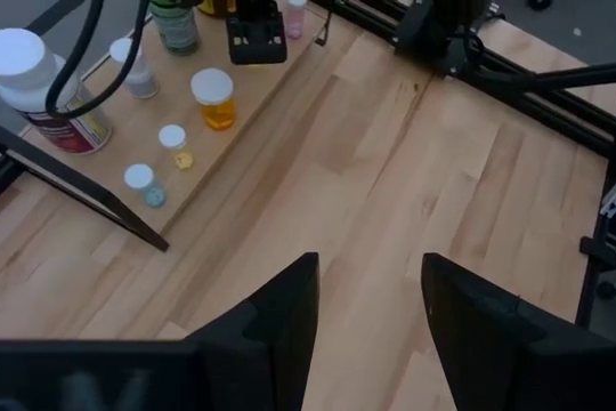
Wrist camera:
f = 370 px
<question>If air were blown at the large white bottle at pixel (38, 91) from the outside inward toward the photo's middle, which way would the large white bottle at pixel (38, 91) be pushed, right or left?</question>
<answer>right</answer>
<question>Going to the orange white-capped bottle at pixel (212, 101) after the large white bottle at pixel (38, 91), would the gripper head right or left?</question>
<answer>right</answer>
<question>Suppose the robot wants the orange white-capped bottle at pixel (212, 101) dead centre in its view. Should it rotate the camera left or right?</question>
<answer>left</answer>
